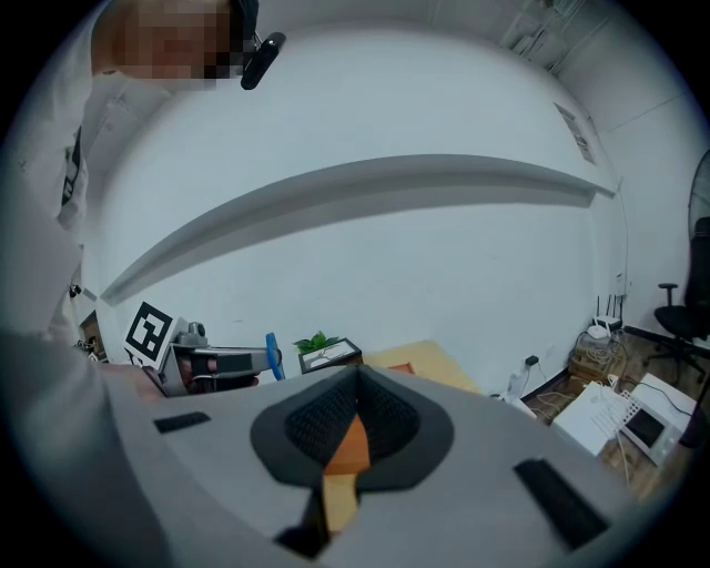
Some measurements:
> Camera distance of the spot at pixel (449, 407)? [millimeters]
I'd estimate 49 mm.
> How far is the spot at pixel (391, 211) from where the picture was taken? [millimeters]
That's 682 mm.
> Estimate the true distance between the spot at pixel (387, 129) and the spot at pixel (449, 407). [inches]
About 31.0 in.
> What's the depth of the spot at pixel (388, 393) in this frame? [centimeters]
About 6.7 cm from the camera.
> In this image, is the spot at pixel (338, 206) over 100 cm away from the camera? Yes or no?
no
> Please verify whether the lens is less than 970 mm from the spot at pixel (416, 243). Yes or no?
yes
